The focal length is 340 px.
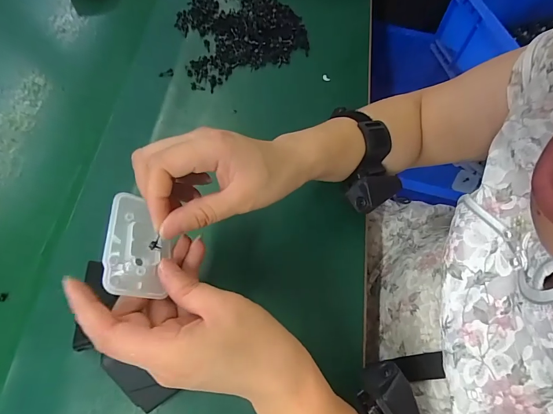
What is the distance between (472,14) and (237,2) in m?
0.39

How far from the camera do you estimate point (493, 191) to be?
0.848 ft

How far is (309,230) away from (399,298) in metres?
0.14

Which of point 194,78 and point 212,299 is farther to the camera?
point 194,78

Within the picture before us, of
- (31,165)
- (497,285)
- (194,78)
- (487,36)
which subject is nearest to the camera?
(497,285)

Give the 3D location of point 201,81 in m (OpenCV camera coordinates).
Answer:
(-0.092, -0.154, 0.425)

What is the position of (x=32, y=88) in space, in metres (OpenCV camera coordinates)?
(-0.285, -0.139, 0.412)

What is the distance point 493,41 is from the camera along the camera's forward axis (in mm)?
595

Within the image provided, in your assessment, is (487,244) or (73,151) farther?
(73,151)

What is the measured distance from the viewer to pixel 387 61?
28.66 inches

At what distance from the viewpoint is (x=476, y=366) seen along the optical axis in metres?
0.23

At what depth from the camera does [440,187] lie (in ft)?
1.85

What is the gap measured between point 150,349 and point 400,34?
747 mm

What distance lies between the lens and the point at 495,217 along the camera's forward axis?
25.3cm

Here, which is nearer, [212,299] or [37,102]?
[212,299]

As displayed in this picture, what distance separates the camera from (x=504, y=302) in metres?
0.23

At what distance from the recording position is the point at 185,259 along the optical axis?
24.4 centimetres

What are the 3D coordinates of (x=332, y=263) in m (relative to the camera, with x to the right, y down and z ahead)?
(0.054, 0.055, 0.326)

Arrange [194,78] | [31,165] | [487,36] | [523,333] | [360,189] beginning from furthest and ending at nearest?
[487,36], [194,78], [31,165], [360,189], [523,333]

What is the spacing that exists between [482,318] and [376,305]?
200 millimetres

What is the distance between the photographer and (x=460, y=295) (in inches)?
10.19

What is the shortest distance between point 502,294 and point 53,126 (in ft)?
1.55

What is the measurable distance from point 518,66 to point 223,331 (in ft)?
0.94
